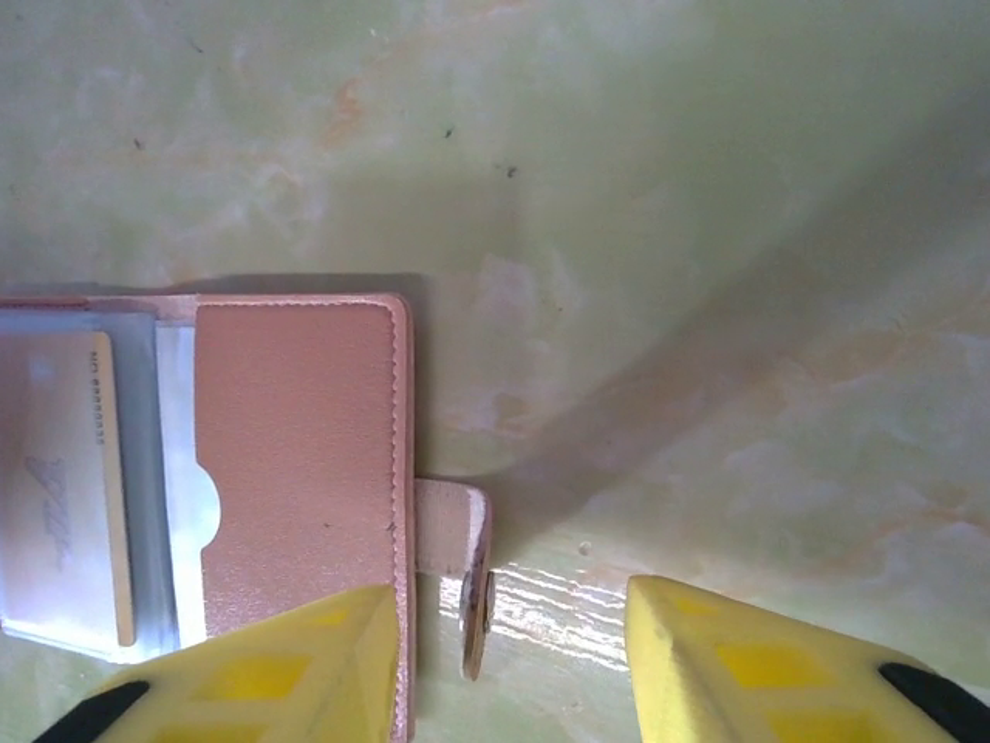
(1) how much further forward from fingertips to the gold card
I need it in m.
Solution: 0.068
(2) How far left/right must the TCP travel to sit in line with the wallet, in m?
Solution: 0.076 left
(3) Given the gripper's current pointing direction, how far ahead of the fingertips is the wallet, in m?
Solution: 0.060
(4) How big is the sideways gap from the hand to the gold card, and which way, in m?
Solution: 0.128 left
